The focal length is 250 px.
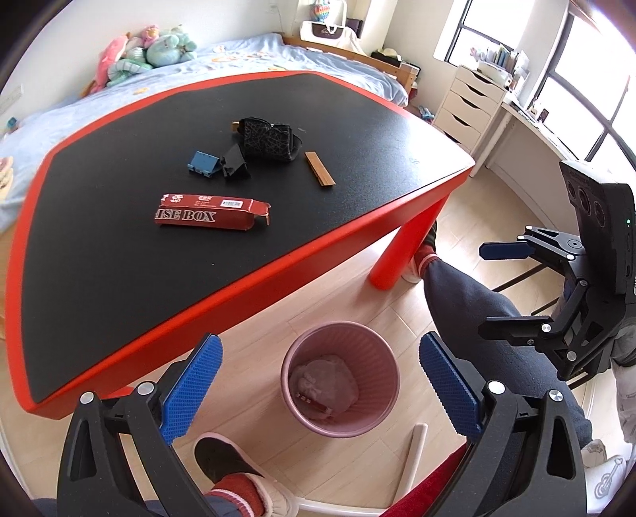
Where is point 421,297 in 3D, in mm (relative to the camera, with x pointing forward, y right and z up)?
(745, 327, -95)

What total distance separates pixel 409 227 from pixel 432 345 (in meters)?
0.481

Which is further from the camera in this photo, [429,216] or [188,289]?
[429,216]

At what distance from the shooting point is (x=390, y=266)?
0.645 m

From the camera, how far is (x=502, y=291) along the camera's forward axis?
84.2 cm

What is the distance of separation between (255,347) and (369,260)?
1.452ft

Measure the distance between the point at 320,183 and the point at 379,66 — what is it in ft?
3.473

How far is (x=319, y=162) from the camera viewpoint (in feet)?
0.774

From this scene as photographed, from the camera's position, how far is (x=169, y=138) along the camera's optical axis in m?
0.233

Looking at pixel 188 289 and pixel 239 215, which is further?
pixel 239 215

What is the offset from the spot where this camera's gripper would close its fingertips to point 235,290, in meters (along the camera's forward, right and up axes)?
(0.022, -0.055, 0.020)

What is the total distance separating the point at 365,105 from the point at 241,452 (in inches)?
30.49

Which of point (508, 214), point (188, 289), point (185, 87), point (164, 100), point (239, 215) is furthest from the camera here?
point (508, 214)

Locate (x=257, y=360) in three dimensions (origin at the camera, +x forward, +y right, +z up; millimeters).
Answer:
(557, -157, -226)

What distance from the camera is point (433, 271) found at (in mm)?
584

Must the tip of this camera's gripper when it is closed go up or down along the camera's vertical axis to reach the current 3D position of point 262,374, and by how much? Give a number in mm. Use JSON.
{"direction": "down", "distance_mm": 221}

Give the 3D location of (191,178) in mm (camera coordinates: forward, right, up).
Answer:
(200, -125, 87)

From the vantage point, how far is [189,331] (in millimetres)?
144

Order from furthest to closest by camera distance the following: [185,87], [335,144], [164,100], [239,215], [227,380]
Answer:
[227,380], [185,87], [164,100], [335,144], [239,215]

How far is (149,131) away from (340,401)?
2.108ft

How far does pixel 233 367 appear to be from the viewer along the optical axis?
53.6cm

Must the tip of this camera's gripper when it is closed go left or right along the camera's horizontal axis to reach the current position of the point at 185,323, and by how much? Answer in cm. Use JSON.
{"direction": "left", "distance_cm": 8.6}

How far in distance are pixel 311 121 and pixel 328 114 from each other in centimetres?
4.8

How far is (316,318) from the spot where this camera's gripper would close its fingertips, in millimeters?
524

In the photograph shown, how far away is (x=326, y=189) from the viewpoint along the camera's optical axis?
0.220 m

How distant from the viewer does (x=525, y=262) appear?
3.264ft

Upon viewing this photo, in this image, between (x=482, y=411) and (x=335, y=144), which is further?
(x=335, y=144)
